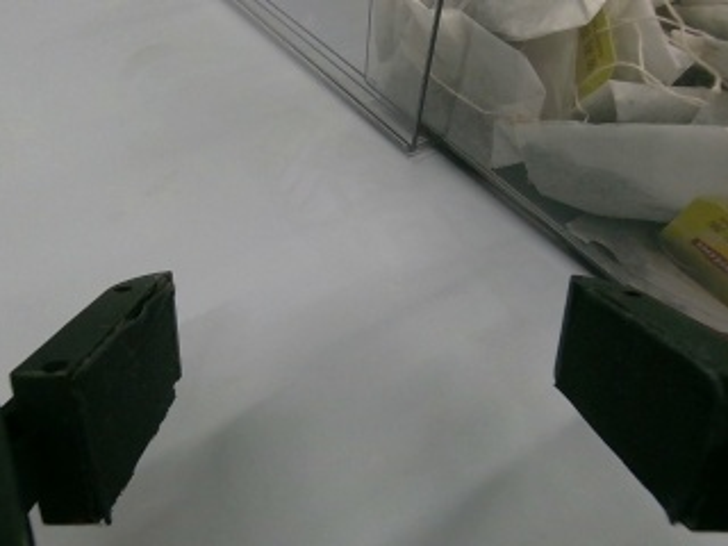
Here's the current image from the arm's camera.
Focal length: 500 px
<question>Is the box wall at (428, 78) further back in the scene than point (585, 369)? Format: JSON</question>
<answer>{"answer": true}</answer>
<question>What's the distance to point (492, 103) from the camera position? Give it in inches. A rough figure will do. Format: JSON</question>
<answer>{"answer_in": 6}</answer>
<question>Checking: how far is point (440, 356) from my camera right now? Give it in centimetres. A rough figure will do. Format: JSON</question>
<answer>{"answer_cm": 13}</answer>
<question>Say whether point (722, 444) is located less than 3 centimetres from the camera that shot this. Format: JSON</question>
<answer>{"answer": false}</answer>
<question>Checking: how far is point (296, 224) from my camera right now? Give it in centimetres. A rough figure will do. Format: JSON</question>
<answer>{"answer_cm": 15}</answer>
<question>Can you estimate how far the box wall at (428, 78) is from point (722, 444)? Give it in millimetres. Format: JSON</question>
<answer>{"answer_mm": 117}</answer>
